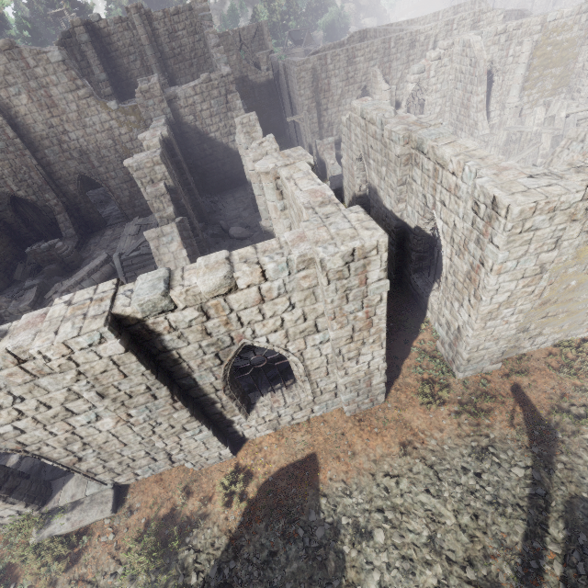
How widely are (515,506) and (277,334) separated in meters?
6.92

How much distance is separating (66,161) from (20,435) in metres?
20.5

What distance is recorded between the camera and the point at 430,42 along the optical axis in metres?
22.5

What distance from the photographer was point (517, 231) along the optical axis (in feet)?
18.8

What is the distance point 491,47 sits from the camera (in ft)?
66.5

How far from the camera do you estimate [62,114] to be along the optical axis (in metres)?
18.5

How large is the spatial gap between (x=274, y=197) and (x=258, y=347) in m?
5.40

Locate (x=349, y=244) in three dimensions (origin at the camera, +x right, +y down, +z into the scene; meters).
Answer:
(0.95, -0.84, 5.05)

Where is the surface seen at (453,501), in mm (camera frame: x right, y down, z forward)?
(3914, 5087, 7219)

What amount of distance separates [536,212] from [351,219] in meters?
3.43

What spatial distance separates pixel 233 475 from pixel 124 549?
3312 mm

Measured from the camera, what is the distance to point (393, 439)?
8.54 metres

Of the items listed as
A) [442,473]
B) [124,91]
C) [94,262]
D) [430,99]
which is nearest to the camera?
[442,473]

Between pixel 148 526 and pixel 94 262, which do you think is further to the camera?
pixel 94 262

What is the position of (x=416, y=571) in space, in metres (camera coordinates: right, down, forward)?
(2.70, 6.11, 6.48)

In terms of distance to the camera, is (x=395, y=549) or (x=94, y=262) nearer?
(x=395, y=549)

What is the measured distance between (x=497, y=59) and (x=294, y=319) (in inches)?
1050

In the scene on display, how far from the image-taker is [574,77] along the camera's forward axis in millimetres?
22281

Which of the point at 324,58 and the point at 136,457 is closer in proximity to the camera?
the point at 136,457

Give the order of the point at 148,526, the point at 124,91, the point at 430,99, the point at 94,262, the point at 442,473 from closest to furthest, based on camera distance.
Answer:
1. the point at 442,473
2. the point at 148,526
3. the point at 94,262
4. the point at 430,99
5. the point at 124,91

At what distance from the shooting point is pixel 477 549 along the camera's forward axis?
651cm

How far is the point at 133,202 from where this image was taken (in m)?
22.8

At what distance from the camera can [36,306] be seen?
1577 cm
